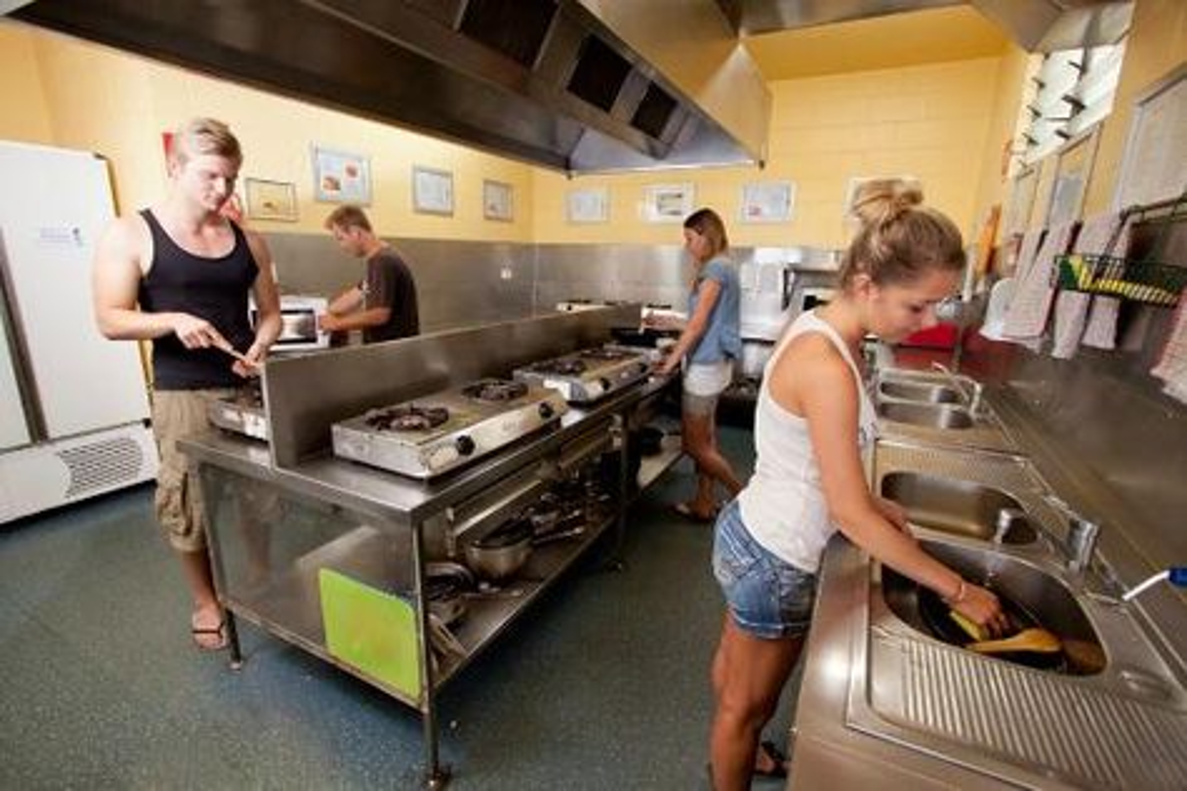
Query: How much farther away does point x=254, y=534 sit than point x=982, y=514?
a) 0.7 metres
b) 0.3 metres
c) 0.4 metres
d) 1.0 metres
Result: c)
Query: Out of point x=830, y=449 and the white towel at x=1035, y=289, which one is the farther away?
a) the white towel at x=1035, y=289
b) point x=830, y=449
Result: a)
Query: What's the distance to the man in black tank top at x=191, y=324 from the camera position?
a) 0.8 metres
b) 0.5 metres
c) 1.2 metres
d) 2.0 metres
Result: d)
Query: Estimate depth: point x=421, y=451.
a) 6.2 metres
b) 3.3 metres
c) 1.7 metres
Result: c)
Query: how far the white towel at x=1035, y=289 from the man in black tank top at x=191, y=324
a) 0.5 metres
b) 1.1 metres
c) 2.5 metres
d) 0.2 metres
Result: c)
